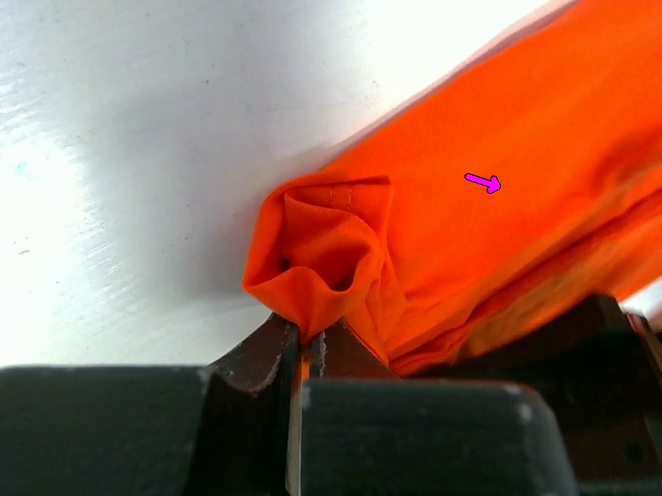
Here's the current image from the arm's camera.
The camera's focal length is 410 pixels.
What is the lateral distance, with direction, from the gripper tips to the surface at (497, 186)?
7.2 centimeters to the right
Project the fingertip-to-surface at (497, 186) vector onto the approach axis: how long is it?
4.2 centimeters
